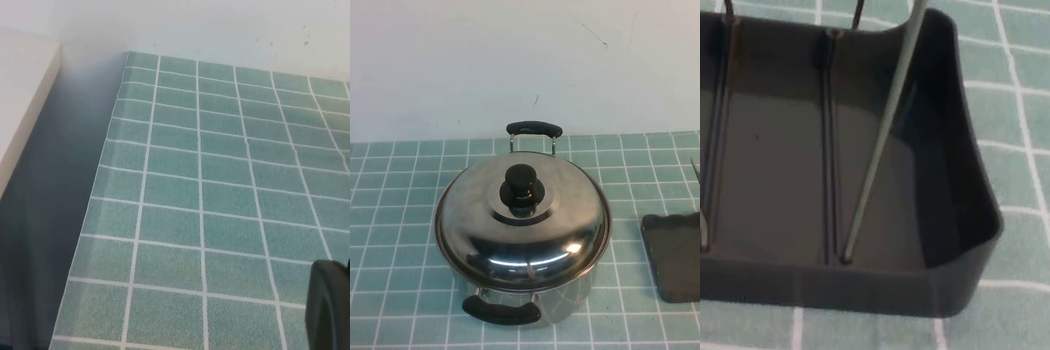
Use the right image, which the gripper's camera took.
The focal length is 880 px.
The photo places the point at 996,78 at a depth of 44cm.
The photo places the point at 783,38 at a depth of 40cm.
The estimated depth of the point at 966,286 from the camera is 32cm.
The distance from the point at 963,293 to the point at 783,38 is 15cm.
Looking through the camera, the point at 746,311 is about 31cm away.
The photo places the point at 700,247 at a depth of 32cm.
